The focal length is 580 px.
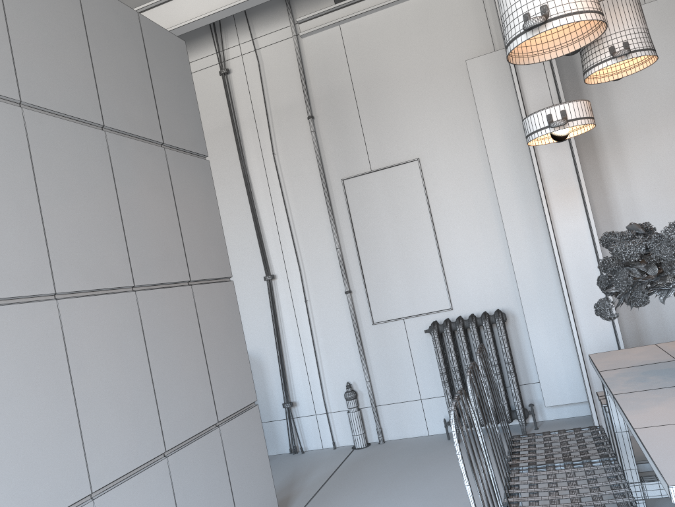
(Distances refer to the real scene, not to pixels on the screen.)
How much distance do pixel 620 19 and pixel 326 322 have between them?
3475mm

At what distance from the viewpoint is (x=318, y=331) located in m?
5.36

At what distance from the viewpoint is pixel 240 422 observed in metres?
3.54

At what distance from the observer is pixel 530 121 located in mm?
2812

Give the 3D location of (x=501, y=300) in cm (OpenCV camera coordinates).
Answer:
(136, 39, 486)

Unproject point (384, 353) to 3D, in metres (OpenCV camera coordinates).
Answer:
(0.42, 0.88, 5.17)

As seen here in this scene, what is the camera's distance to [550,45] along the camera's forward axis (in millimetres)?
2701

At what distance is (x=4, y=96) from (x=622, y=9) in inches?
105

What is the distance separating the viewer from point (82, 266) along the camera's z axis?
2.58 metres

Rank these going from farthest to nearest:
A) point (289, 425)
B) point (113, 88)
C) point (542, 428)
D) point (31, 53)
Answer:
point (289, 425), point (542, 428), point (113, 88), point (31, 53)

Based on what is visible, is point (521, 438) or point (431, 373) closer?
point (521, 438)

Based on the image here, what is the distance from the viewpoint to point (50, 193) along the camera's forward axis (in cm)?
249

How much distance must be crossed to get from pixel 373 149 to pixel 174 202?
2288mm

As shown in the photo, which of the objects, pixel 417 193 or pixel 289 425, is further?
pixel 289 425

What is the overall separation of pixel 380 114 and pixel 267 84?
1145 mm

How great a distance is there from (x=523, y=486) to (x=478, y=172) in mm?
2506

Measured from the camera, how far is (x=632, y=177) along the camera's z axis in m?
4.40

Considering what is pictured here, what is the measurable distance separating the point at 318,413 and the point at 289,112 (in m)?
2.79

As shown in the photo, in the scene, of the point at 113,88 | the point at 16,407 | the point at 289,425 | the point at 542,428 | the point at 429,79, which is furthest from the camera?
the point at 289,425

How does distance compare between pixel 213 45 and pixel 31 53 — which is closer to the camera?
pixel 31 53

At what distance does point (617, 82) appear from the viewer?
4.43 metres

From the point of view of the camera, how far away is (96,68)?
9.77 feet

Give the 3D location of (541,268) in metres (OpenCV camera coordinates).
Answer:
(1.61, 0.12, 4.61)
